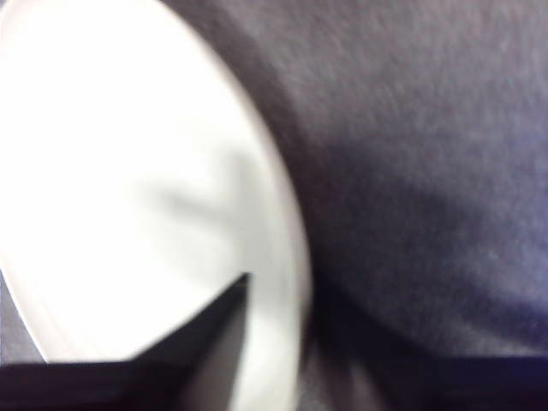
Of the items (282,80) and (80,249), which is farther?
(80,249)

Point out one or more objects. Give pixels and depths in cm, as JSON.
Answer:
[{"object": "plate", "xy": [128, 170], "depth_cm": 16.6}]

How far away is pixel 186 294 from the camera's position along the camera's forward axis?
16.4 centimetres

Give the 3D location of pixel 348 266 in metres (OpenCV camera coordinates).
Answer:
(0.021, 0.019, 0.122)

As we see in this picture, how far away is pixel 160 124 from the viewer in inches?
5.86

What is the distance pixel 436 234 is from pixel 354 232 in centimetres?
2.4

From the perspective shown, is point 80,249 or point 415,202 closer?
point 415,202

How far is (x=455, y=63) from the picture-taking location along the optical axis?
93mm

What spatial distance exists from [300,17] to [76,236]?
0.158 m

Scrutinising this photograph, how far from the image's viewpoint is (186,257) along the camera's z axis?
158mm

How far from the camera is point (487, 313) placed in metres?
0.102

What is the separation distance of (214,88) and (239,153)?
0.076 ft

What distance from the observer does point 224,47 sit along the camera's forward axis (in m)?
0.127

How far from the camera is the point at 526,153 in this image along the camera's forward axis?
8.9 cm

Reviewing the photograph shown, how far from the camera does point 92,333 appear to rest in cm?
21.2

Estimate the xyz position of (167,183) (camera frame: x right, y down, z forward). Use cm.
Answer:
(-4.5, -0.9, 15.5)

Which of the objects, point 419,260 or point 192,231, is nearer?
point 419,260
